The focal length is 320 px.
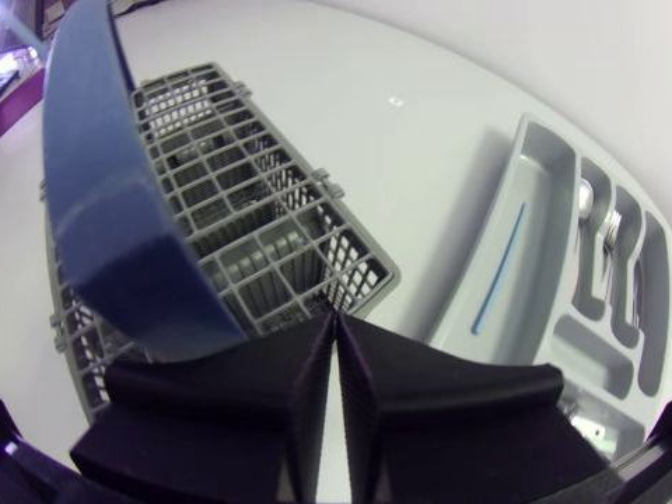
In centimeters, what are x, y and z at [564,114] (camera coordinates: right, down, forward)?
(44.2, -25.9, 45.3)

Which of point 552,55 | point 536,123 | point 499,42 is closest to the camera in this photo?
point 536,123

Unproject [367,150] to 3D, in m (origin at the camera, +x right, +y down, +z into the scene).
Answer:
(0.034, -0.110, 0.332)

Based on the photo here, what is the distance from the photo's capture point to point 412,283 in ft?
0.86

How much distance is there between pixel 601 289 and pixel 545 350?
0.16 metres

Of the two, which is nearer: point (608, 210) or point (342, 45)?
point (608, 210)

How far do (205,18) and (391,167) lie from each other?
569mm

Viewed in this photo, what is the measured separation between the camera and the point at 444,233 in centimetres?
28.9

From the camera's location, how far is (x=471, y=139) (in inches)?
14.31

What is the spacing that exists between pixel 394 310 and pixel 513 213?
0.596ft

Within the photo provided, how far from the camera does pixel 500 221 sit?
301 mm

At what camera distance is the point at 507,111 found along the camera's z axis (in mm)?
415

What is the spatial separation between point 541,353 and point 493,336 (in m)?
0.05

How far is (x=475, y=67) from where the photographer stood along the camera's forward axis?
475 mm

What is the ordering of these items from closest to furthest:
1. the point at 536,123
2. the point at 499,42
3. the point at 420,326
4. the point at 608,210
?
1. the point at 420,326
2. the point at 608,210
3. the point at 536,123
4. the point at 499,42

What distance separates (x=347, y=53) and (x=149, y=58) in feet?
1.18

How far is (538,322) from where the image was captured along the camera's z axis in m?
0.22

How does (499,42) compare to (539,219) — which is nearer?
(539,219)

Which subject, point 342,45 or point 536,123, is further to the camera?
point 342,45

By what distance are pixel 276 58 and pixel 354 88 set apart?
0.14m

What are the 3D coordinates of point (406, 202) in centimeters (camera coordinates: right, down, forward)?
(6.9, -4.8, 30.3)

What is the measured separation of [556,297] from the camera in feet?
0.69

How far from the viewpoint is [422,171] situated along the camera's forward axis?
32.5cm
